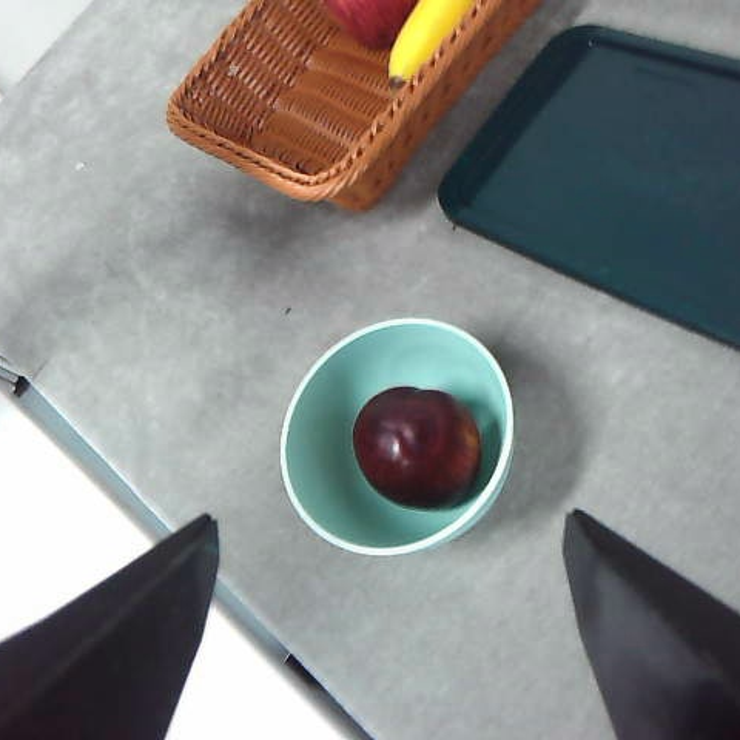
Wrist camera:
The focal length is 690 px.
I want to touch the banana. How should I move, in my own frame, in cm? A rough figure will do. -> right: 2 cm, up: 11 cm, forward: 38 cm
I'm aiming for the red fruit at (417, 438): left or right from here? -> right
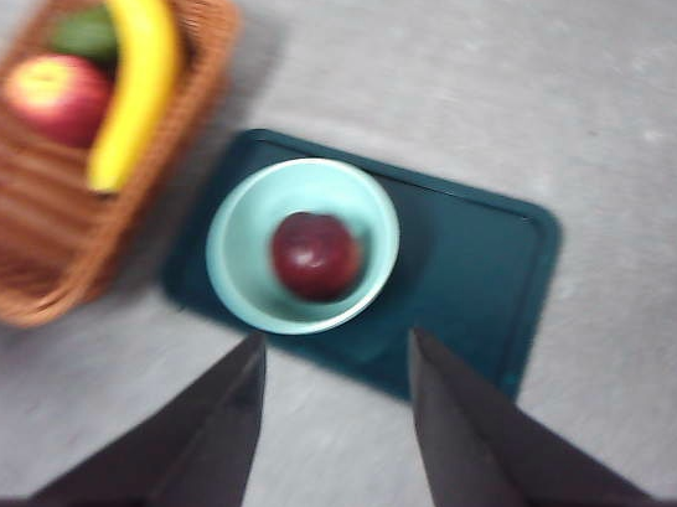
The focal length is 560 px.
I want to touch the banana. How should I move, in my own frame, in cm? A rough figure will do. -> left: 15 cm, up: 4 cm, forward: 36 cm
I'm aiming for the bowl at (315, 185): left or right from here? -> left
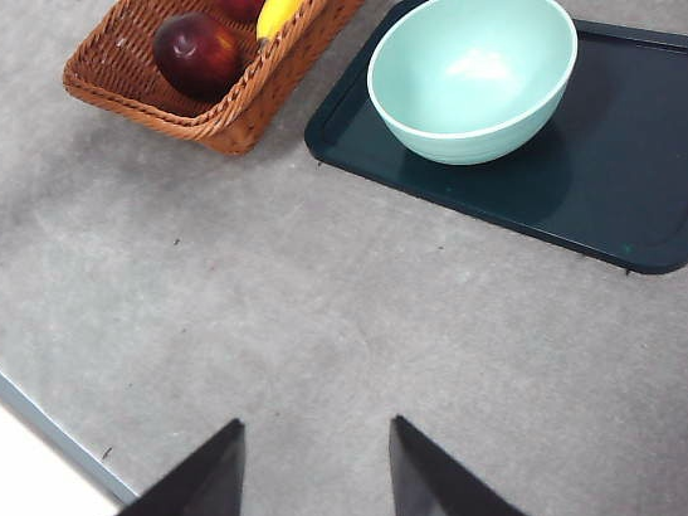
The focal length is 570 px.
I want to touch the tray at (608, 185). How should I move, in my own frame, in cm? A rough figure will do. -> right: 17 cm, up: 1 cm, forward: 23 cm
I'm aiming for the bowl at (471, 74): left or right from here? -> right
